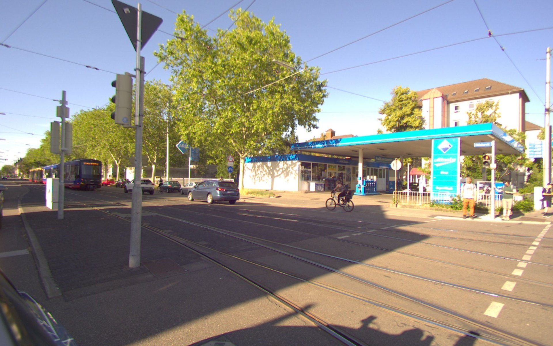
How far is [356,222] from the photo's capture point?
10.4 m

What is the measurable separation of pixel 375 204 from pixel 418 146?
32.8 feet

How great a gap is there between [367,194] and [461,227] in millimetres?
17876

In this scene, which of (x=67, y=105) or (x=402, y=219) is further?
(x=402, y=219)

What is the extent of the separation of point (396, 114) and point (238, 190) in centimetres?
4742

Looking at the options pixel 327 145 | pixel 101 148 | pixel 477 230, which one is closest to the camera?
pixel 477 230

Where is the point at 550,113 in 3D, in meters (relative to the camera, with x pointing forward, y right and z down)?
(22.10, 21.40, -4.34)

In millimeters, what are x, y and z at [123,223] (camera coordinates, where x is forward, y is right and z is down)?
(9540, -4946, 1654)

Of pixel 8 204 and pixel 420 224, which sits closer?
pixel 420 224

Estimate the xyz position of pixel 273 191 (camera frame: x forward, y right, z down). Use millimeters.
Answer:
(31752, 114, 2121)

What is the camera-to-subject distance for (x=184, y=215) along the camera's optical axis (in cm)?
1168

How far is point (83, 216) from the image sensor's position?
10841mm

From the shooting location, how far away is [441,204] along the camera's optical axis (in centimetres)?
1544

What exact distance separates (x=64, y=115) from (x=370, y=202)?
719 inches

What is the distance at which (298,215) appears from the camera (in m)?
12.6

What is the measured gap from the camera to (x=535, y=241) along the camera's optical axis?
7369 millimetres

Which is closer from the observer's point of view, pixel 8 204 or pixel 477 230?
pixel 477 230

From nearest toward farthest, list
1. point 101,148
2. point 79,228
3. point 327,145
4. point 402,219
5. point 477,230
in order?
point 79,228 < point 477,230 < point 402,219 < point 327,145 < point 101,148

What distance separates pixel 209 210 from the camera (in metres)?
14.0

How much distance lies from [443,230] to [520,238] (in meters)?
1.82

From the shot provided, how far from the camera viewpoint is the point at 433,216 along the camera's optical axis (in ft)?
45.0

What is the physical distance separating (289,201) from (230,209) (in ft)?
28.0

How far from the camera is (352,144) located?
2529 centimetres
